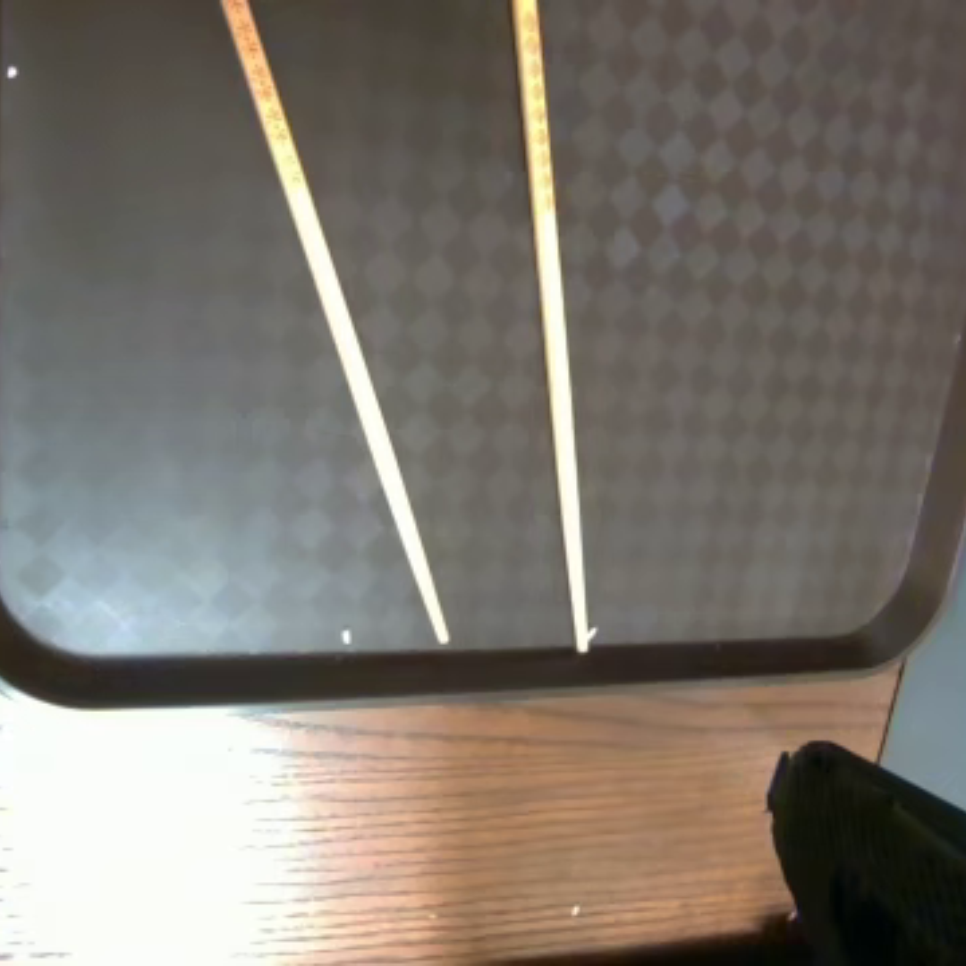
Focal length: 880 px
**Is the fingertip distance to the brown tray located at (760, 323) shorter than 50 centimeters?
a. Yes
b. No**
a

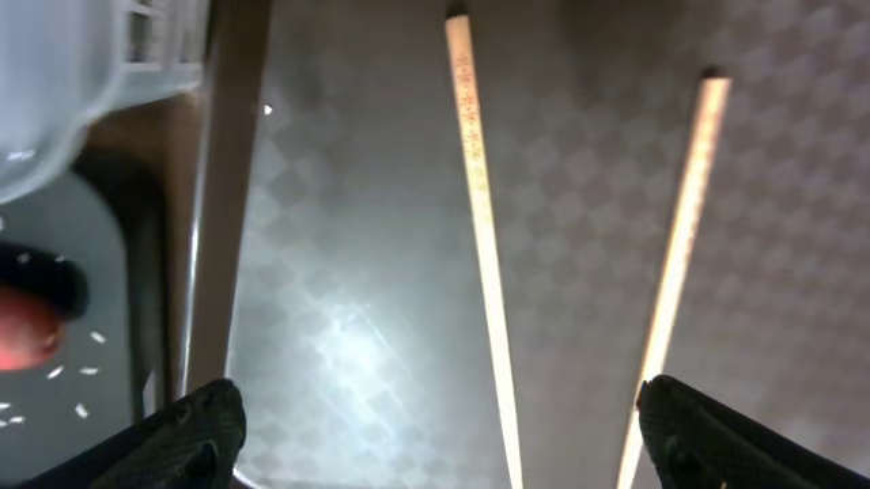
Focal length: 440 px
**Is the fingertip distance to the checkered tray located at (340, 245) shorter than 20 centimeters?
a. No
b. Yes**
b

